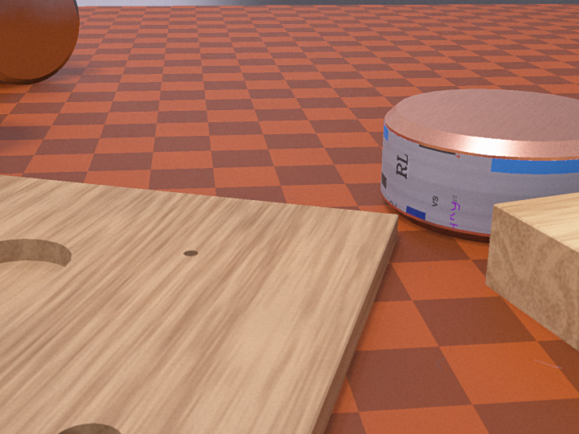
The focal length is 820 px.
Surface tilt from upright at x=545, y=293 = 0°
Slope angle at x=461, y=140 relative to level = 45°
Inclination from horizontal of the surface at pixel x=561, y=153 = 46°
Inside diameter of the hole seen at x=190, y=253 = 0.4 cm
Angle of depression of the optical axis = 21°
